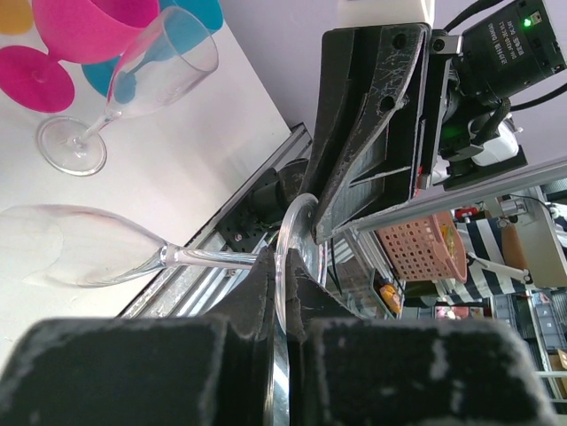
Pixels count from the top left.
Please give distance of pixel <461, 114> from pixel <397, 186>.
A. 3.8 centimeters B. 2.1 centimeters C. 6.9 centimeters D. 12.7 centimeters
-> D.
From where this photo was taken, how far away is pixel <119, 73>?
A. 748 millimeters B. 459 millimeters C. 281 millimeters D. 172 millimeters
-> C.
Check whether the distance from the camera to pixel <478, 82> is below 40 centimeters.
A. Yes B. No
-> A.
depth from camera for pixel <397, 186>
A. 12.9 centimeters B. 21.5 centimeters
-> B.
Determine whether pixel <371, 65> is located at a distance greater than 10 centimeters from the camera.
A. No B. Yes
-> B.
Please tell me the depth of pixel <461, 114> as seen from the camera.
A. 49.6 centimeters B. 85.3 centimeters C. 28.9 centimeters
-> C.
